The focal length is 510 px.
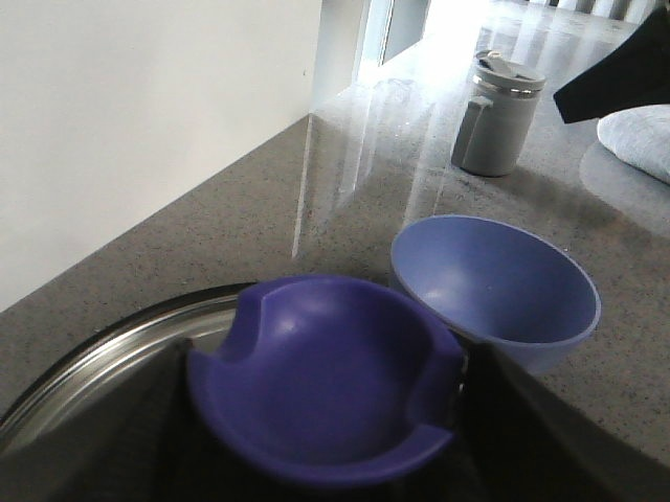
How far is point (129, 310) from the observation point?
380 mm

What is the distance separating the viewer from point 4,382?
31.8 centimetres

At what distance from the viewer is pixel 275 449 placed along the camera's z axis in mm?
101

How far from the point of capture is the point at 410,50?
1.146 meters

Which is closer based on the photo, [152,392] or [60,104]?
[152,392]

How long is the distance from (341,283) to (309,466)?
5.0 cm

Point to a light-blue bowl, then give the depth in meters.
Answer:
(492, 278), 0.443 meters

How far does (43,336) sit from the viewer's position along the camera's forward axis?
1.147ft

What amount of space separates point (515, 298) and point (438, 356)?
33.6 centimetres

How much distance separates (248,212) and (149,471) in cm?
42.9

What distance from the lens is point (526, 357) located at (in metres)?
0.327

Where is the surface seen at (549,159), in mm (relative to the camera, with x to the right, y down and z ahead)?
(303, -100, 737)

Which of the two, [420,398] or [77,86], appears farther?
[77,86]

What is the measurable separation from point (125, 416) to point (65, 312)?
33.2cm

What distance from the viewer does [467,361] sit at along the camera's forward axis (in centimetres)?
12.0

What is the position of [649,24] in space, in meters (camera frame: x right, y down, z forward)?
(0.178, -0.117, 0.296)

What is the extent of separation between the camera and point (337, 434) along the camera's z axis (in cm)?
10.6

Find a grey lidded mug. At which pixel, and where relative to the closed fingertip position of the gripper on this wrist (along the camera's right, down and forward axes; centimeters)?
[498, 114], offset (19.3, -17.0, 49.5)

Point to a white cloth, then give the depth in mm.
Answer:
(638, 136), 719 mm

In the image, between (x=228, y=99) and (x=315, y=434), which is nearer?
(x=315, y=434)
